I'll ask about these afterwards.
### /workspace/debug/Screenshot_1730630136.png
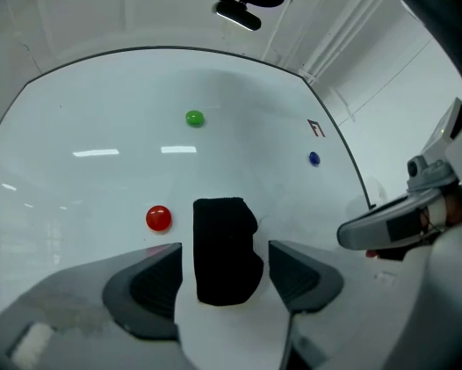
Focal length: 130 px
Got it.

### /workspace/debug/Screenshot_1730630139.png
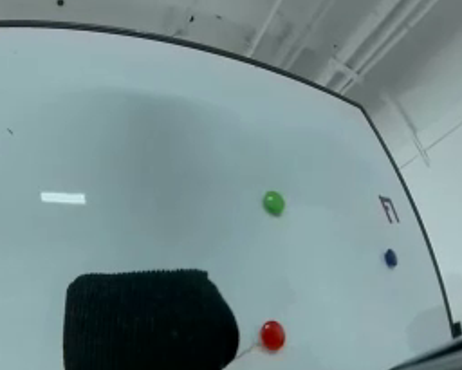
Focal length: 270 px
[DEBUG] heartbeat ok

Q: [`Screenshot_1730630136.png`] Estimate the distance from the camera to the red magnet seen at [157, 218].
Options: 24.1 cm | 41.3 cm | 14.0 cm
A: 14.0 cm
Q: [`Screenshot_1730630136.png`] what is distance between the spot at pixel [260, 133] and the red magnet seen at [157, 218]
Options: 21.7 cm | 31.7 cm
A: 21.7 cm
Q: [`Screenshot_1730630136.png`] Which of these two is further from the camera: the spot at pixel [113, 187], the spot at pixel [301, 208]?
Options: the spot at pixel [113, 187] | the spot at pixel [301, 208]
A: the spot at pixel [301, 208]
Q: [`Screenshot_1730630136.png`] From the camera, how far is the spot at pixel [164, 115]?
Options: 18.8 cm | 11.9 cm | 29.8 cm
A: 18.8 cm
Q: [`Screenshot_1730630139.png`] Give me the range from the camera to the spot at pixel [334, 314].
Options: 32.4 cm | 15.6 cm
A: 32.4 cm
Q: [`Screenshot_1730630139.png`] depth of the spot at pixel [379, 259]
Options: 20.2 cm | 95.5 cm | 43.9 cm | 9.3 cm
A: 43.9 cm
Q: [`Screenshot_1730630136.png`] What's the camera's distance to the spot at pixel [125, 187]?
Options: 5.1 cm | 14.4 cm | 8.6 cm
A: 14.4 cm
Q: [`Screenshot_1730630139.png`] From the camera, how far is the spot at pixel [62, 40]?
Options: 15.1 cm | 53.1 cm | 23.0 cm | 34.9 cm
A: 34.9 cm
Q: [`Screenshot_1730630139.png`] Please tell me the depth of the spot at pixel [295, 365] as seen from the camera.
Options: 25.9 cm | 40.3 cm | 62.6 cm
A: 25.9 cm
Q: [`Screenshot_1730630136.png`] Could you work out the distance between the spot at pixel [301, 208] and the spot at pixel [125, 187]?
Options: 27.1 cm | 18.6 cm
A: 27.1 cm
